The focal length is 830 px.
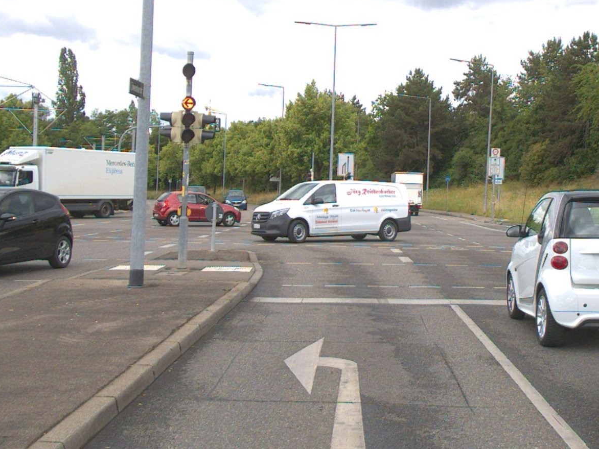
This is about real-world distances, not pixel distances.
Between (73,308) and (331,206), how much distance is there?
1638 centimetres

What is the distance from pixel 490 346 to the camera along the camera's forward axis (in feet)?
26.7

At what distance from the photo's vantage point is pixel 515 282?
10.1m

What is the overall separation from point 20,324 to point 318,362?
3224mm

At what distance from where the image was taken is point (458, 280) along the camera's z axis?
14.5m

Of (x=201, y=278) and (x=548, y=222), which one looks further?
(x=201, y=278)

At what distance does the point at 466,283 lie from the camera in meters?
14.0

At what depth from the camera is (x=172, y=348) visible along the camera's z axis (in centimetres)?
742

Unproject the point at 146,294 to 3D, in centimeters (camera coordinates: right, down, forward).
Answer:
(-196, 86, 1092)

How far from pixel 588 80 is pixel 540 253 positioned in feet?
209

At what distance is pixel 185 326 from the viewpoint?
851 cm

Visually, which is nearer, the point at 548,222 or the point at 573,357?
the point at 573,357

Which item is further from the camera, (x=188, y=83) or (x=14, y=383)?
(x=188, y=83)

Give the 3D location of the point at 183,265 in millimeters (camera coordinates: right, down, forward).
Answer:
(-2163, 724, 15733)

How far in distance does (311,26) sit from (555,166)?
36.8 metres

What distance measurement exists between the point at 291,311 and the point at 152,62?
3.97 metres

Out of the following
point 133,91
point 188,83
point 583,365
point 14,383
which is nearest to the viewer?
point 14,383

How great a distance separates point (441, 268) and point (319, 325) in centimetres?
748

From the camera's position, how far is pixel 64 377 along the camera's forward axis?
20.5 ft

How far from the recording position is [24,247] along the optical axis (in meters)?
14.8

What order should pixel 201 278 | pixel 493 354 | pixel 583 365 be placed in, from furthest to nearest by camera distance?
pixel 201 278
pixel 493 354
pixel 583 365

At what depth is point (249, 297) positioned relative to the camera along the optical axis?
1205 centimetres

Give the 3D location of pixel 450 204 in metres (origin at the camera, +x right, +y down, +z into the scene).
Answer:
(14.35, -1.86, 77.94)
